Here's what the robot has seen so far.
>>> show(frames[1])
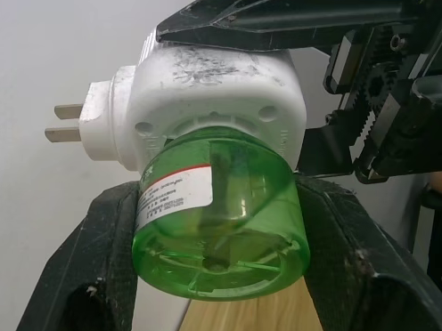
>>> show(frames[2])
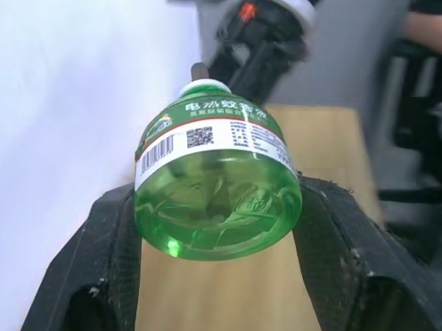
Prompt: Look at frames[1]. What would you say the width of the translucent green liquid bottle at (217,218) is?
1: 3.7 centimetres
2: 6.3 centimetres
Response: 1

